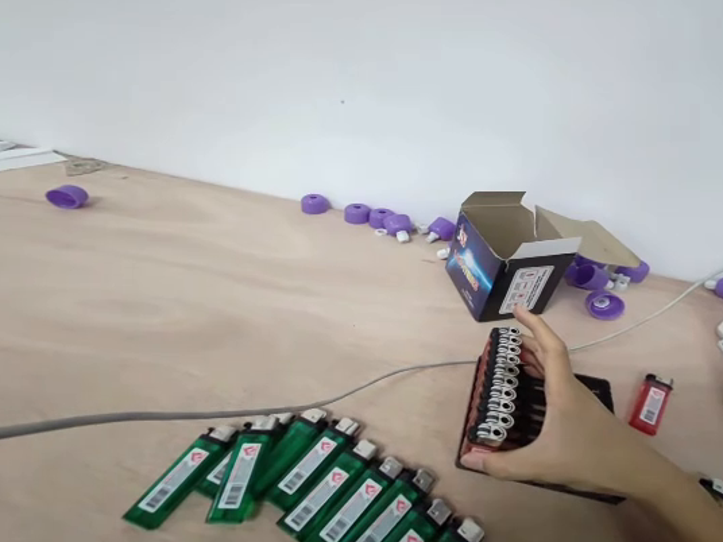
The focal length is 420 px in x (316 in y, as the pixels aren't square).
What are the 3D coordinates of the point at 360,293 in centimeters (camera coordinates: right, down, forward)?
(0.2, 3.1, 48.3)

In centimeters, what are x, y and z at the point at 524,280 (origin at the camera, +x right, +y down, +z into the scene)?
(16.1, 1.2, 39.3)

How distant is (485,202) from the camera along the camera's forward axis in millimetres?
438

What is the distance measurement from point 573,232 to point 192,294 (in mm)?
424

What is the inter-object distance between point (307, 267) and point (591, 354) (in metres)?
0.34

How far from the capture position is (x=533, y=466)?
0.863 ft

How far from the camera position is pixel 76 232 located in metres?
0.59

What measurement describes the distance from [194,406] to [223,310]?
0.402ft

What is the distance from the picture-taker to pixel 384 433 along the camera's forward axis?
34.7 cm

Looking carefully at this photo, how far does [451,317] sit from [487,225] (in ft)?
0.46

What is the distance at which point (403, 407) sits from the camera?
37.0 cm

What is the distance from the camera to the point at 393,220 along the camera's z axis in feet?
1.90

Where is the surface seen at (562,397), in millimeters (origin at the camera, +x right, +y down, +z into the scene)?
(135, 112, 272)

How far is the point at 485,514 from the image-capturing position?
30.8 cm

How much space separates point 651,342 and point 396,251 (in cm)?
33.2

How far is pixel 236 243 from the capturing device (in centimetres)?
56.9

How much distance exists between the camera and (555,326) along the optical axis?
451 millimetres
